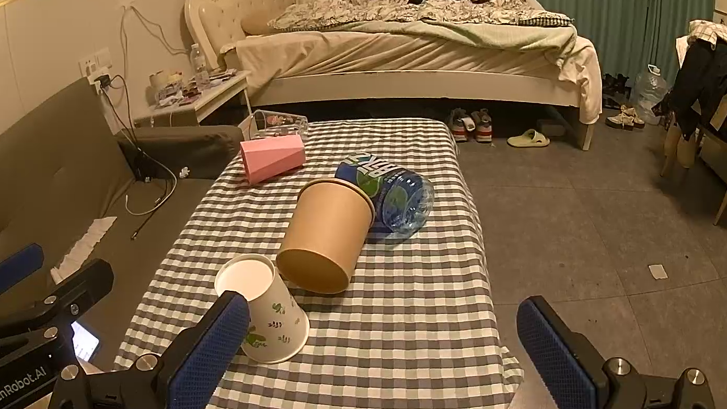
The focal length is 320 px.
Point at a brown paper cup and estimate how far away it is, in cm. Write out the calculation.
Location: (333, 215)
Edges: (305, 288), (346, 181)
Size in the image = sqrt((346 - 305)^2 + (288 - 181)^2) = 115 px
Actual size ≈ 11.4 cm
Depth = focal length * actual size / size in the image = 320 * 11.4 / 115 = 31.7 cm
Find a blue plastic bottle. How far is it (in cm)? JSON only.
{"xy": [400, 194], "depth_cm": 34.9}
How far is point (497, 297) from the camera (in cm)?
88.0
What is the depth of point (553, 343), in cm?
7.9
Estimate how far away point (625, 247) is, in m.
0.965
